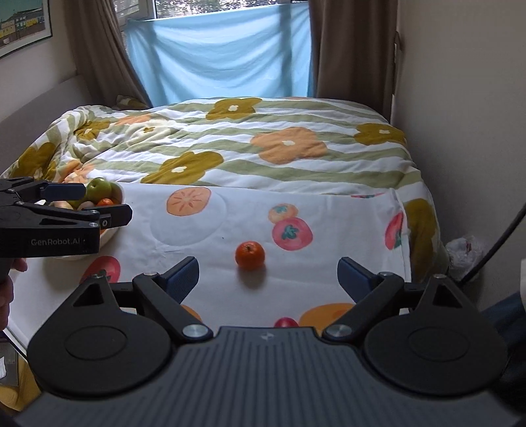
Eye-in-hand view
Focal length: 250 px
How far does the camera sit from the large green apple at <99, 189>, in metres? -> 0.376
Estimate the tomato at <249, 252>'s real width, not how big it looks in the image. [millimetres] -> 37
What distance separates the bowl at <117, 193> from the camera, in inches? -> 15.7
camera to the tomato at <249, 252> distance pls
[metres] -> 0.293
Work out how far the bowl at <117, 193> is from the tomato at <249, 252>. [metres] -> 0.288
